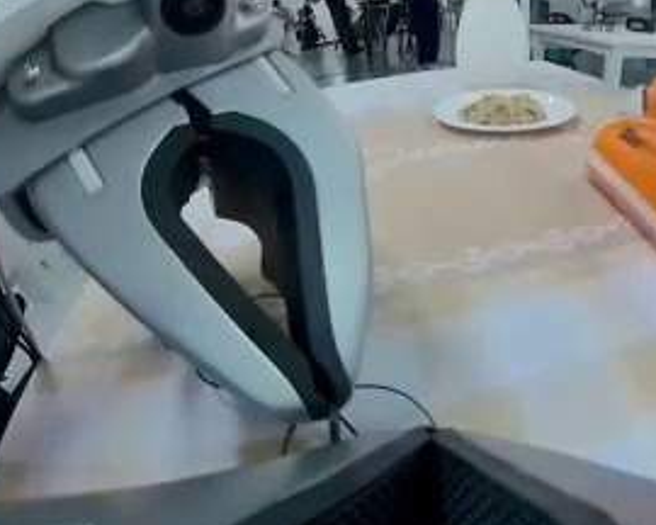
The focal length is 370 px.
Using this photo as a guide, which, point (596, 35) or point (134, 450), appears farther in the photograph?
point (596, 35)

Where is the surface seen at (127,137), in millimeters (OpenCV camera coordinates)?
(-73, -42, 126)

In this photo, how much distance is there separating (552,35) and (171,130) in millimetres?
1975

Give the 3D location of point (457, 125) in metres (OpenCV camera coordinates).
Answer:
(0.122, -0.136, 0.325)

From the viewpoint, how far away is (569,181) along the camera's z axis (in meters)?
0.22

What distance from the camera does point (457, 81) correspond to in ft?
1.66

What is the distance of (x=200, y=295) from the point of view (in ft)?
0.40

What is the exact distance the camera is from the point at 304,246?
0.13 meters

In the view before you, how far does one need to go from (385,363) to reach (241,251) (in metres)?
0.14

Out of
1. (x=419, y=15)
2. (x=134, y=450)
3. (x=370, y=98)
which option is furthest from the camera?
(x=419, y=15)

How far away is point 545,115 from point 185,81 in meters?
0.33

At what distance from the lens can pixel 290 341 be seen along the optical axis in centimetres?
12.2

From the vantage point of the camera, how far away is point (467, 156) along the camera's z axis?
11.10 inches

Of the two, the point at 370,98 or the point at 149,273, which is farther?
the point at 370,98

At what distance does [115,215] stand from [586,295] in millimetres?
194

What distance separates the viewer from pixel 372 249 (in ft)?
0.70

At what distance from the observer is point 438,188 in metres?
0.25

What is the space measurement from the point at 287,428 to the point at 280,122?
11.4 centimetres

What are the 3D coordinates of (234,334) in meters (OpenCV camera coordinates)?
(-0.030, 0.023, 0.120)

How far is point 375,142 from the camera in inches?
14.01

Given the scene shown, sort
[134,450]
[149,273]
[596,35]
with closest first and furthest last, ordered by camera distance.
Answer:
[149,273] < [134,450] < [596,35]

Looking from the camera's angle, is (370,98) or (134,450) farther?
(370,98)

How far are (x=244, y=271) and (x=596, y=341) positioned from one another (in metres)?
0.20
